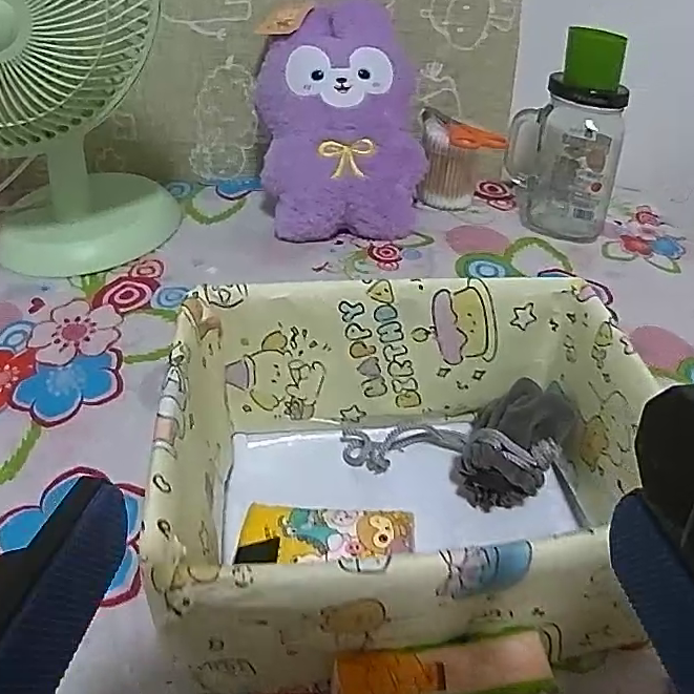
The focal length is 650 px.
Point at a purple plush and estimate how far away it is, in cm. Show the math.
Position in the image: (343, 133)
Edge pixels: (262, 129), (418, 111)
Size in the image = sqrt((418 - 262)^2 + (129 - 111)^2) = 157 px
Actual size ≈ 13.4 cm
Distance from the camera = focal length * actual size / size in the image = 650 * 13.4 / 157 = 55.5 cm
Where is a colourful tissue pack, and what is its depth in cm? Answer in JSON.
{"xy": [327, 534], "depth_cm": 25.3}
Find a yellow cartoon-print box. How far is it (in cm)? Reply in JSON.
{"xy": [358, 606], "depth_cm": 17.4}
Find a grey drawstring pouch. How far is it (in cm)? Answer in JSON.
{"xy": [511, 449], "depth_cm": 28.0}
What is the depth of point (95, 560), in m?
0.10
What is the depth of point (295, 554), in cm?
24.6
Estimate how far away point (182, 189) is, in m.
0.62
